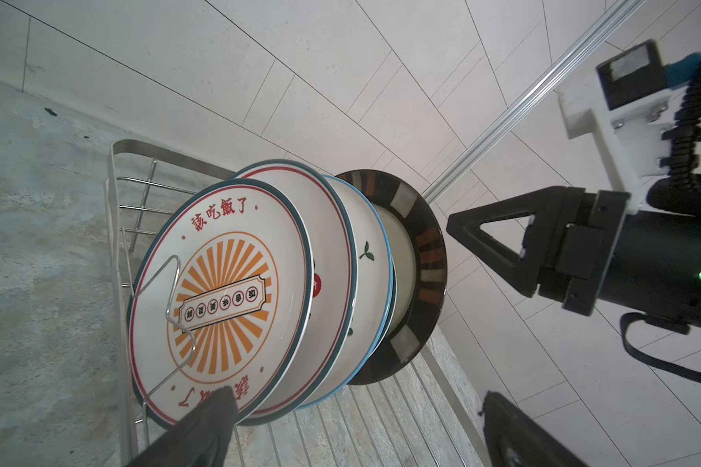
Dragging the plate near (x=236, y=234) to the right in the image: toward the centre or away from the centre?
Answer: Toward the centre.
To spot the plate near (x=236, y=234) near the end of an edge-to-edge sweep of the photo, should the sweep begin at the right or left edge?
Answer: Right.
